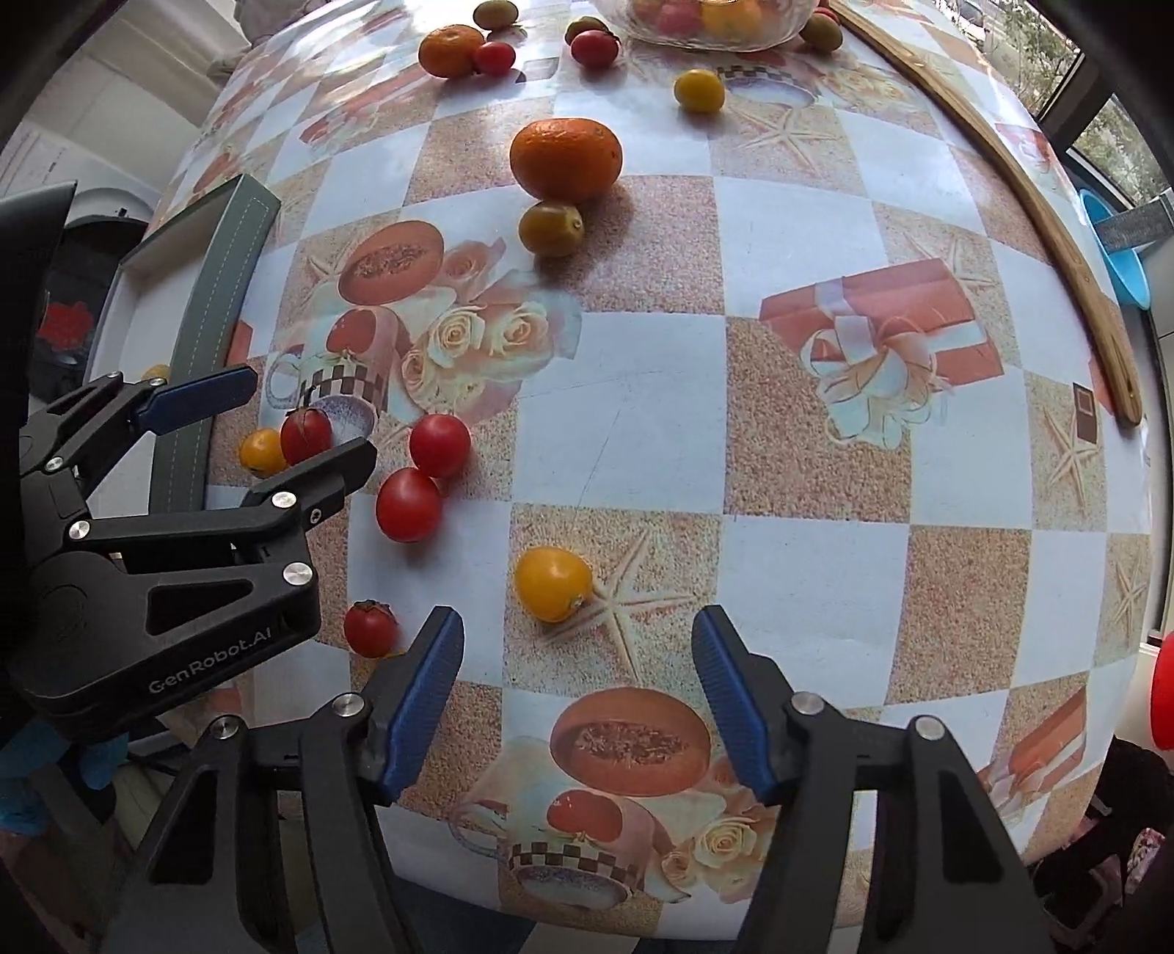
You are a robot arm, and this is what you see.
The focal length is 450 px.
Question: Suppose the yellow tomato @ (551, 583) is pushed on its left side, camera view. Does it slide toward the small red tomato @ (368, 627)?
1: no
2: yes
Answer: 1

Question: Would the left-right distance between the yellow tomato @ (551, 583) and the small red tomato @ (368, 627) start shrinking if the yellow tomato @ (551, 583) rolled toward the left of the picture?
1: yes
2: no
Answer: 1

